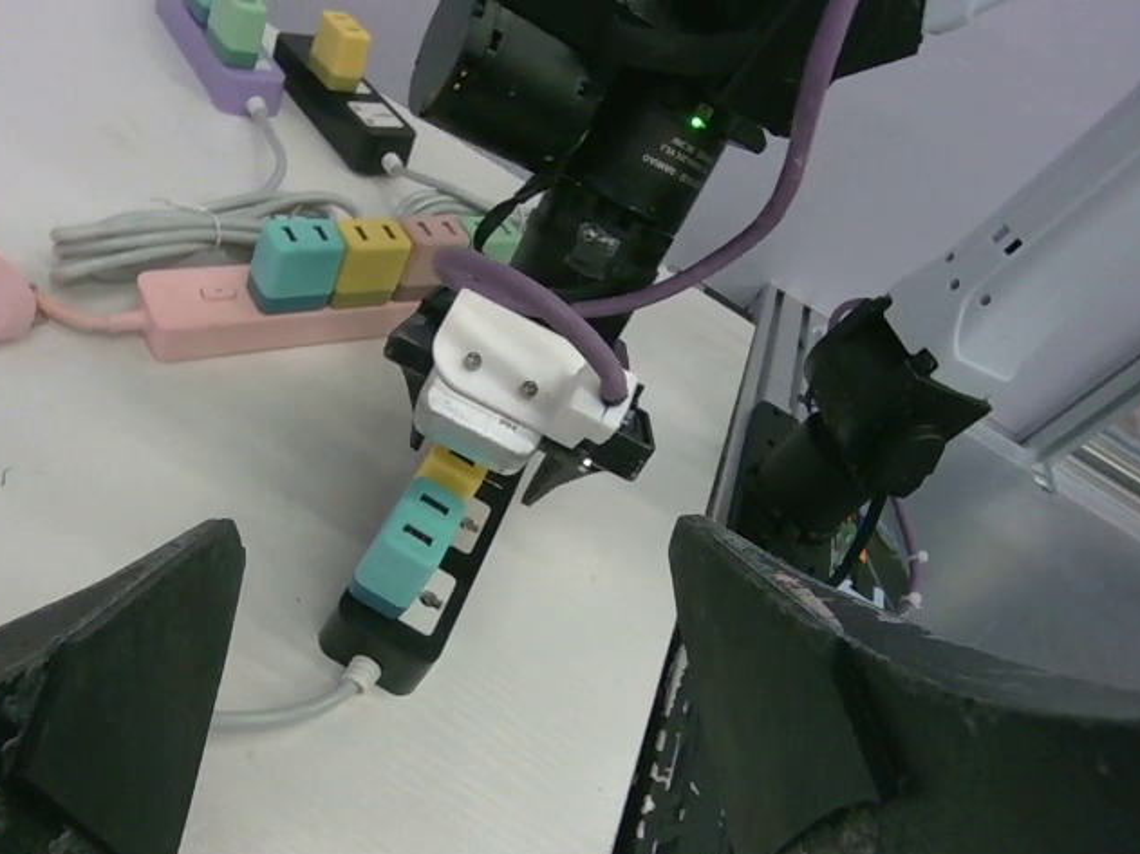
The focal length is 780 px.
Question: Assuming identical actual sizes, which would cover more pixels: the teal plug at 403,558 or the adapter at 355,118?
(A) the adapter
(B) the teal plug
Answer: (B)

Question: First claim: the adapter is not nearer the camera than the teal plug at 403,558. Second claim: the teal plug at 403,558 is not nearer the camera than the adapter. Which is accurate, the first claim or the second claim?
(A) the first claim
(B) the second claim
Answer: (A)

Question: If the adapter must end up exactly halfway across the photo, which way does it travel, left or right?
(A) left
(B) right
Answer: (B)

